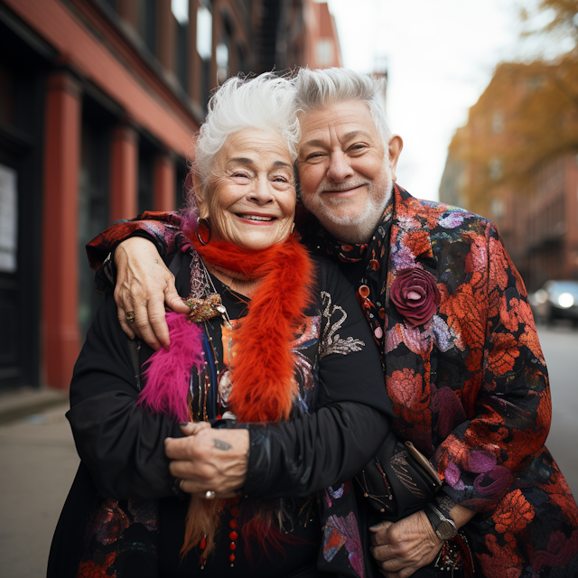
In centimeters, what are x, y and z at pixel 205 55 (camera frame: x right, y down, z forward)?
(-176, -492, 1046)

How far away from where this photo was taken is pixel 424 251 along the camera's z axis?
71.4 inches

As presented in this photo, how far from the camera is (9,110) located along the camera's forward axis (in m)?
5.16

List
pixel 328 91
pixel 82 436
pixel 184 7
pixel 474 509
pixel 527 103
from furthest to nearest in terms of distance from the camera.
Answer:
pixel 527 103 > pixel 184 7 > pixel 328 91 > pixel 474 509 > pixel 82 436

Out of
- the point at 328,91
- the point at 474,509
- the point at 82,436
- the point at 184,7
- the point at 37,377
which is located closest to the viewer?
the point at 82,436

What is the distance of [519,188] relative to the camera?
43.4 ft

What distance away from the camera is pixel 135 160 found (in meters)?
7.34

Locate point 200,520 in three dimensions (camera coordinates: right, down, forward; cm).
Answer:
(-27, 70, 150)

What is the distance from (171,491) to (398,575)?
33.5 inches

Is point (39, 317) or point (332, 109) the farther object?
point (39, 317)

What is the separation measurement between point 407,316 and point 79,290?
5283mm

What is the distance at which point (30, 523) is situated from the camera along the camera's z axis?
108 inches

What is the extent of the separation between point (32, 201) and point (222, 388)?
4757mm

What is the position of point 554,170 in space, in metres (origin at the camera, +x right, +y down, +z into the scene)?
(16.97, -7.58, 31.67)

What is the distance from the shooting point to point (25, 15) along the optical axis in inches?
186

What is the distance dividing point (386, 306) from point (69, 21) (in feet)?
18.2

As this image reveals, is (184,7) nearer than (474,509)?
No

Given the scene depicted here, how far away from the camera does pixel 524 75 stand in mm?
11328

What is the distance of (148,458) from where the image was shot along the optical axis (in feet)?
4.56

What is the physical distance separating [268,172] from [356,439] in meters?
0.94

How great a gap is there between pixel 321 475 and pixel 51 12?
5692 mm

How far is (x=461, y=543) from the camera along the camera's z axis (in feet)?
5.72

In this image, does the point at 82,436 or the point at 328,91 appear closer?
the point at 82,436
